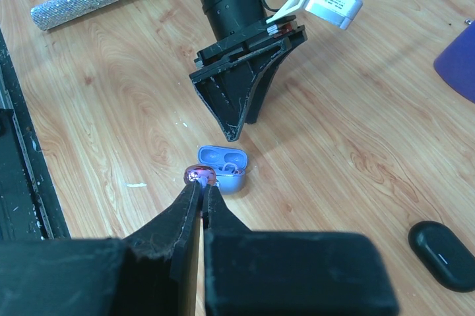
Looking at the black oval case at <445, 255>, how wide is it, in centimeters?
Around 3.9 cm, I'd say.
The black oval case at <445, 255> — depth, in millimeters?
About 260 mm from the camera.
